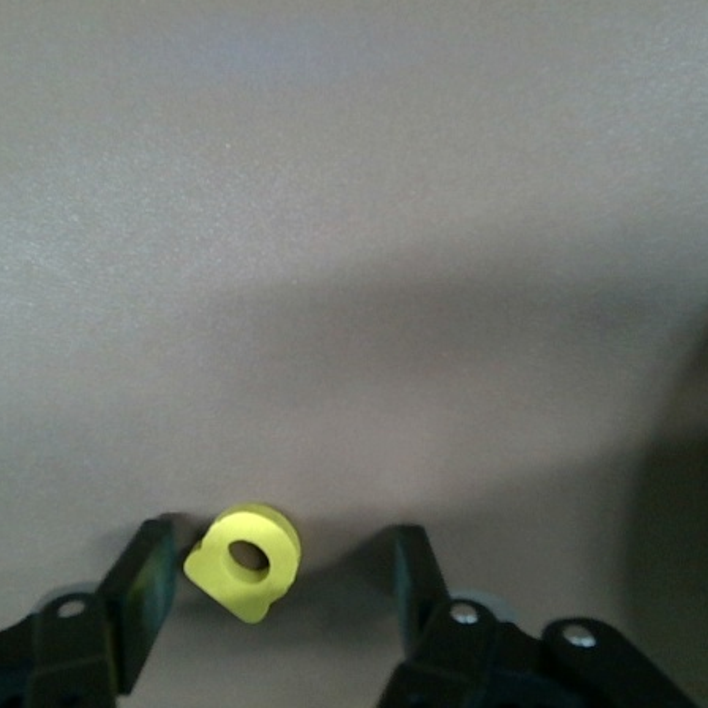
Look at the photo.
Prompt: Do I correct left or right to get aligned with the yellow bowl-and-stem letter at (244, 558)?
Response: left

